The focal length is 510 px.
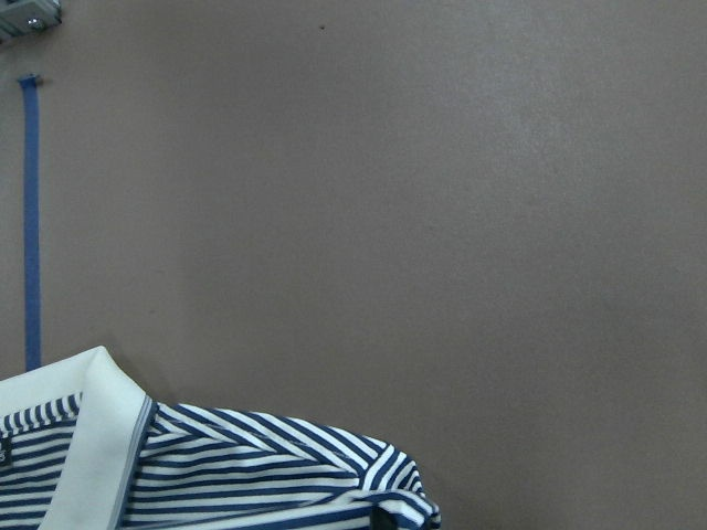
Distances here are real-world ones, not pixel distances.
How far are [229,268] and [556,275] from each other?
0.523 ft

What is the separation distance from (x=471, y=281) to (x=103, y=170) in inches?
8.42

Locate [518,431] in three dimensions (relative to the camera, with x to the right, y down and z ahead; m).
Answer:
(0.071, 0.073, 0.221)

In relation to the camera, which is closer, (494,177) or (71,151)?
(494,177)

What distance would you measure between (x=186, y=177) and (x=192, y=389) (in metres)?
0.11

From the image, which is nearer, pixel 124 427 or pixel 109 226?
pixel 124 427

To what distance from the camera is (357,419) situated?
237 mm

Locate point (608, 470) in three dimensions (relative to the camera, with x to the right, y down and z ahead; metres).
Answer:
(0.105, 0.086, 0.212)

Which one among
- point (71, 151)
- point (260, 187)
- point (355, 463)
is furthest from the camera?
point (71, 151)

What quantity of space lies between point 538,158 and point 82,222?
0.808 ft

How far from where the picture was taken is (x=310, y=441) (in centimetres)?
23.2

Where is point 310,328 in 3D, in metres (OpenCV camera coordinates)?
(-0.021, 0.032, 0.249)

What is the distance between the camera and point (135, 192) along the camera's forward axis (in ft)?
0.93

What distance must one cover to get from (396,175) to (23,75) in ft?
0.81

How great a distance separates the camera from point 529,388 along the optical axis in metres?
0.22

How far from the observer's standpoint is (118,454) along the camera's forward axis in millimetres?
251

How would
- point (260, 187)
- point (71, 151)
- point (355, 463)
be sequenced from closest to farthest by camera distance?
point (355, 463) → point (260, 187) → point (71, 151)

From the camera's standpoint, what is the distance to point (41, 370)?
10.70 inches

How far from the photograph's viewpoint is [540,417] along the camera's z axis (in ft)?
0.72

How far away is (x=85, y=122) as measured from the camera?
0.30 metres

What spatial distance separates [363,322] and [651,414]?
128 mm

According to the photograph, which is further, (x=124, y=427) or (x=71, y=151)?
(x=71, y=151)

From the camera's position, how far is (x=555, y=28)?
25.1 centimetres
